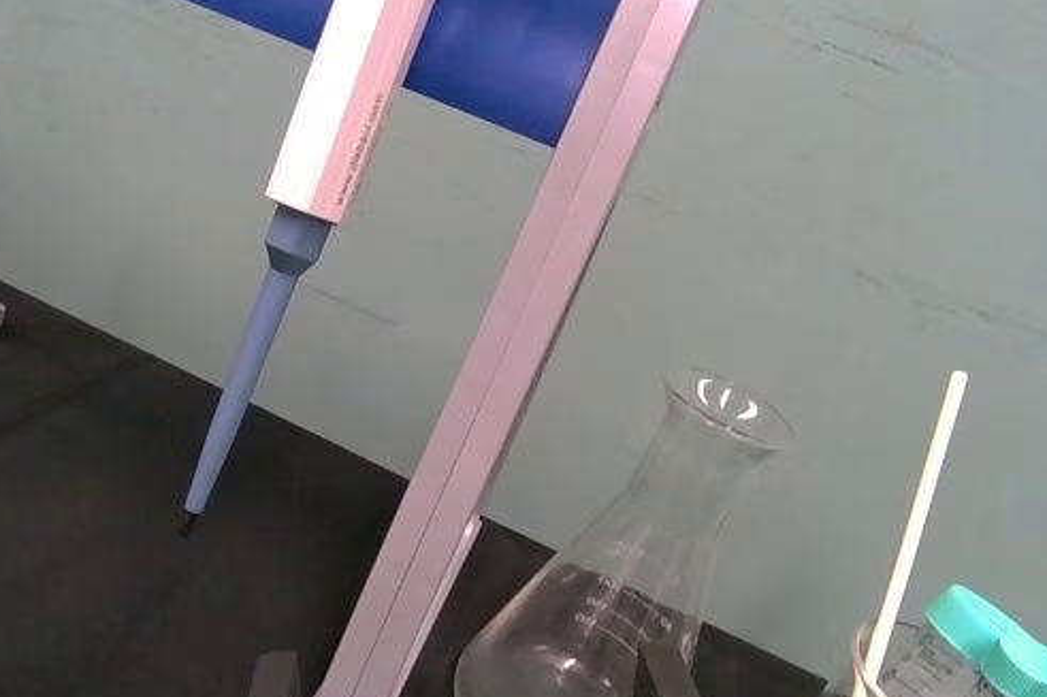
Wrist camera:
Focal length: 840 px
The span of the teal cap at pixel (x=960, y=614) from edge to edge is 22 millimetres.
